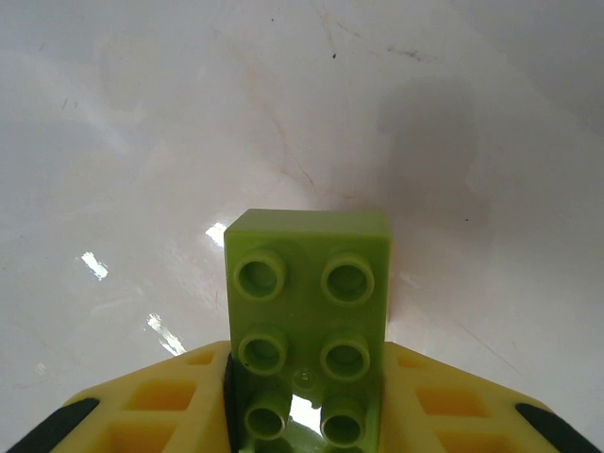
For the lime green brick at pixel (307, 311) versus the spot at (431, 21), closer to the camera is the lime green brick at pixel (307, 311).
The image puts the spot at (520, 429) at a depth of 6cm.
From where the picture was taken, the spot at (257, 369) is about 8cm away.
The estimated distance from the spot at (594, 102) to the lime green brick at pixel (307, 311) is 10cm.
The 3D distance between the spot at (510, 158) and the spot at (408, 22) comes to 5cm.
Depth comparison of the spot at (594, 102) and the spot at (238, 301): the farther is the spot at (594, 102).
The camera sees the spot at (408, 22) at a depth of 11cm.
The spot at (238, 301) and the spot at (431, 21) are 9cm apart.
